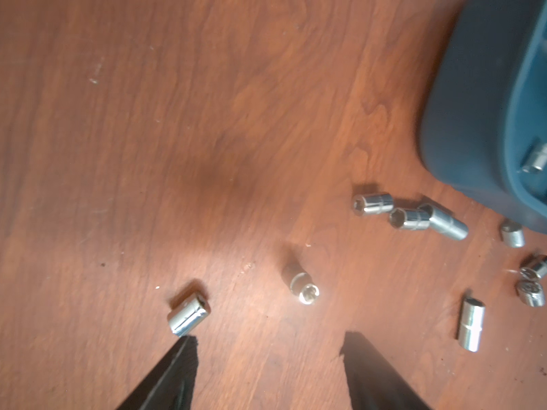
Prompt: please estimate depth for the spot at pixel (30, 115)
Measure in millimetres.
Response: Roughly 115 millimeters from the viewpoint.

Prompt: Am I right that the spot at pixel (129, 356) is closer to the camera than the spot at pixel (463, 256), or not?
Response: Yes.

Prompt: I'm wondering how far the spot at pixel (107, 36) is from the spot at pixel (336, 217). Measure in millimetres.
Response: Around 172 millimeters, point to point.

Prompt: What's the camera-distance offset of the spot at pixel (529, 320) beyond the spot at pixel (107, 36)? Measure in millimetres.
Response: Approximately 164 millimeters.

